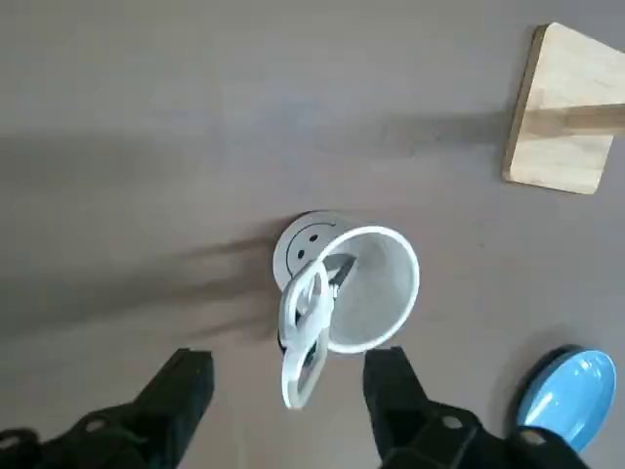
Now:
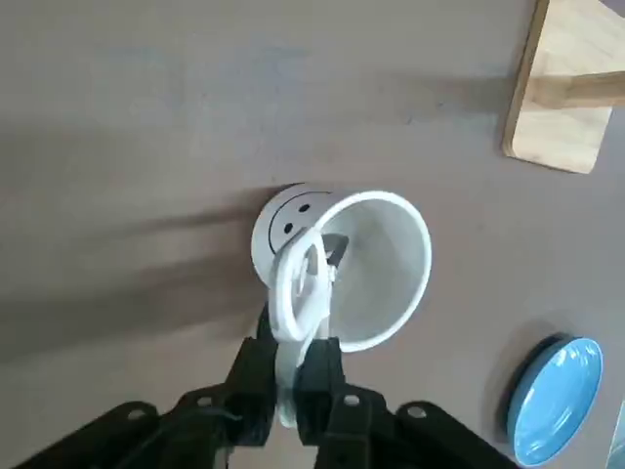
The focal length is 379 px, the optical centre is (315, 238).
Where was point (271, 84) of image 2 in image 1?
[289, 133]
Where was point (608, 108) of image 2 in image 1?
[610, 134]
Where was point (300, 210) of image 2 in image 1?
[310, 239]
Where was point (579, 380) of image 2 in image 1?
[592, 392]
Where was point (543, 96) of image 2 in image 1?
[540, 127]
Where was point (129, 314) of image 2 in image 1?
[173, 322]
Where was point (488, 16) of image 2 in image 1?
[484, 60]
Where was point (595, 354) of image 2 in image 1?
[607, 366]
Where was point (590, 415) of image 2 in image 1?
[608, 428]
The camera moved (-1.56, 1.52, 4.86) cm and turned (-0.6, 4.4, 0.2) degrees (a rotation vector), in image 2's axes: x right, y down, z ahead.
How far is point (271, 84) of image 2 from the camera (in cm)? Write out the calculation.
In image 1: (289, 133)
Lens distortion: small
Corrected for the turn = (289, 133) rotated by (0.6, -4.4, -0.2) degrees = (259, 128)
Shift in y = 128 - 84 = 44 px
Pixels from centre = 128 - 238 = -110 px
Depth = (focal length * move down - pixels from centre * move ahead) / shift = (379 * 1.52 - (-110) * 4.86) / 44 = (576.08 - (-534.6)) / 44 = 1110.68 / 44 = 25.2 cm
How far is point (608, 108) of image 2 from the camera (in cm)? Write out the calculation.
In image 1: (610, 134)
Lens distortion: small
Corrected for the turn = (610, 134) rotated by (0.6, -4.4, -0.2) degrees = (566, 135)
Shift in x = 566 - 608 = -42 px
Pixels from centre = 566 - 315 = 251 px
Depth = (focal length * move right - pixels from centre * move ahead) / shift = (379 * (-1.56) - 251 * 4.86) / (-42) = (-591.24 - 1219.86) / (-42) = -1811.1 / (-42) = 43.1 cm
